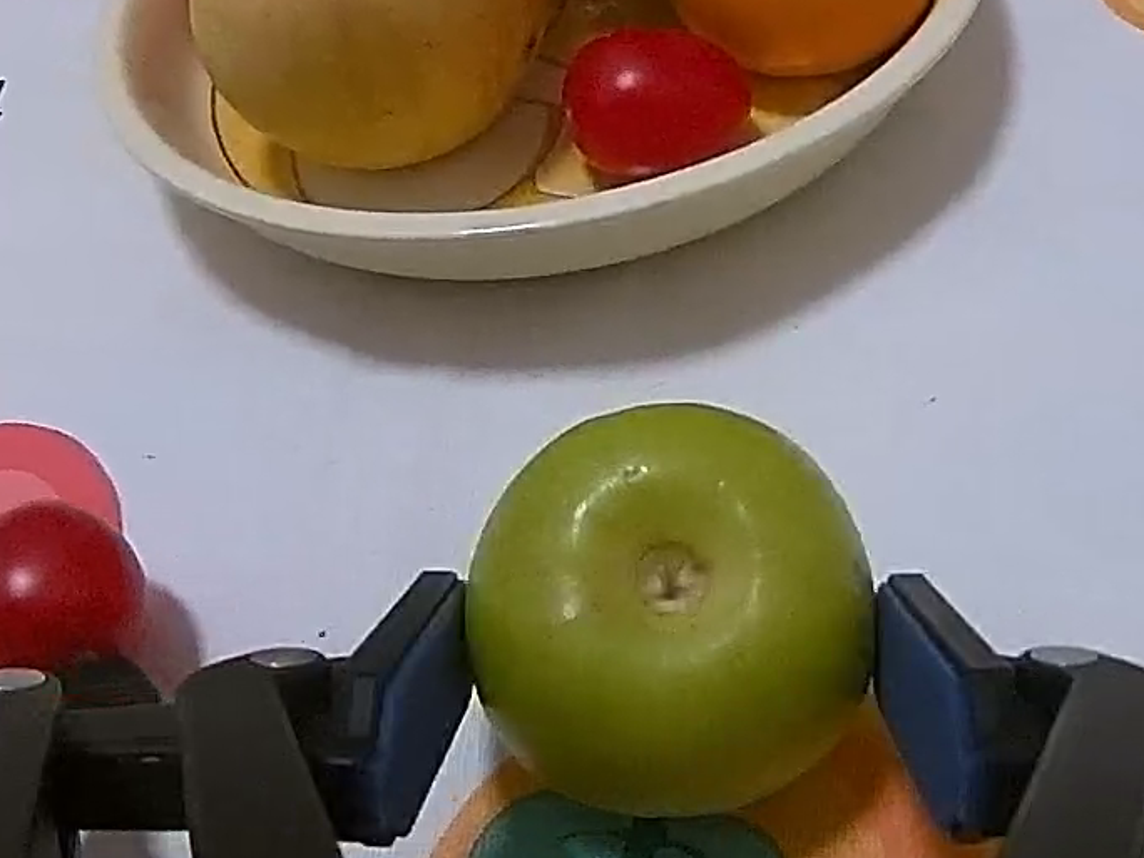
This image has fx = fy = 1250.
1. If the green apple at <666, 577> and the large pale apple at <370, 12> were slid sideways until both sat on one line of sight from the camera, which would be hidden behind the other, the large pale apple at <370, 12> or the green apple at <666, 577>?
the large pale apple
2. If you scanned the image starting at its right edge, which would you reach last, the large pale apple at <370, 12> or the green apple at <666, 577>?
the large pale apple
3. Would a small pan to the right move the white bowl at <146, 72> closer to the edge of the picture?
yes
